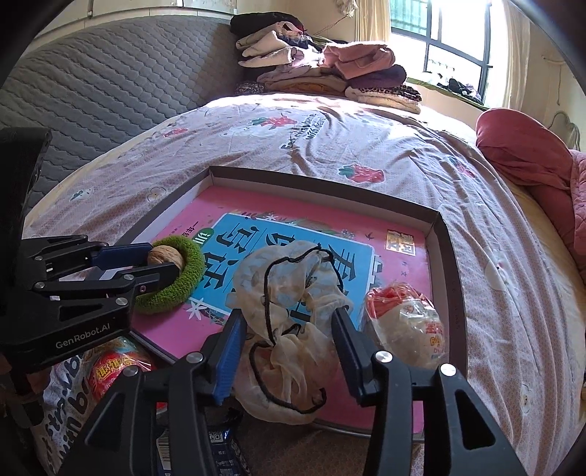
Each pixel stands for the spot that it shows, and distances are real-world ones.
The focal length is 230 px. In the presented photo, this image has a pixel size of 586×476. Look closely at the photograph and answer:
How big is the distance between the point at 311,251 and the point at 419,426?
0.464ft

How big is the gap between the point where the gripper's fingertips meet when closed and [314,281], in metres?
0.03

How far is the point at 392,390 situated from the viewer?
0.06 m

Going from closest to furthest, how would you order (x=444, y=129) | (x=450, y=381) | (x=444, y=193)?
1. (x=450, y=381)
2. (x=444, y=193)
3. (x=444, y=129)

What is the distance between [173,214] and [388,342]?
255mm

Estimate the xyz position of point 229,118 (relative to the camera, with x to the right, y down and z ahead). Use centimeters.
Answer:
(-16.7, -37.5, 51.6)

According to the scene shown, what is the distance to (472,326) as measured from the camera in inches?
5.70

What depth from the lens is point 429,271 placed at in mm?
187

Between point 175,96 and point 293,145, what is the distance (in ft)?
2.47

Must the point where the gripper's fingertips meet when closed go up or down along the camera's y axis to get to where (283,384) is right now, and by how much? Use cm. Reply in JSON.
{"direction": "down", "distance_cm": 2.5}

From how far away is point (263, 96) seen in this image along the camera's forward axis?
0.73 m

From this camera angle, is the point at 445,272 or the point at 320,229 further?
the point at 320,229

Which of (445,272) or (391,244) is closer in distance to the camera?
(445,272)

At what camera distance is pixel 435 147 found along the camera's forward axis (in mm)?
414

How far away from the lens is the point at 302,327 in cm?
11.8

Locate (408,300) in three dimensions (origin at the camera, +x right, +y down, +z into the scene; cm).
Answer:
(6.6, 2.4, 11.1)

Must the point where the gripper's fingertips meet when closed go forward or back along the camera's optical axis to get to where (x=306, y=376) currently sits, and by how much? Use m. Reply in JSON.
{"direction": "back", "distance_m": 0.031}

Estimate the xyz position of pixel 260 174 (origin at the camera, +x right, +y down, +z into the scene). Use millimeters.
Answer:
(-38, -103, 267)

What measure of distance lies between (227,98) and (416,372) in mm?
1039

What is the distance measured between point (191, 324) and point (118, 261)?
81mm

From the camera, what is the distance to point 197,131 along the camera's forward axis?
462mm

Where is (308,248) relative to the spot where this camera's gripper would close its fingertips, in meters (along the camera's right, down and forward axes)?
(0.010, -0.041, 0.021)

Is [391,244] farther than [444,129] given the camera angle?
No

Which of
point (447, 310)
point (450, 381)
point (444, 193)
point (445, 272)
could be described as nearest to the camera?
point (450, 381)

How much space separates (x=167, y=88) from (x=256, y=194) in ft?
2.79

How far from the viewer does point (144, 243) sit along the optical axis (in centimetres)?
16.8

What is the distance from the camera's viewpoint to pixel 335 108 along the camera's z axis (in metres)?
0.57
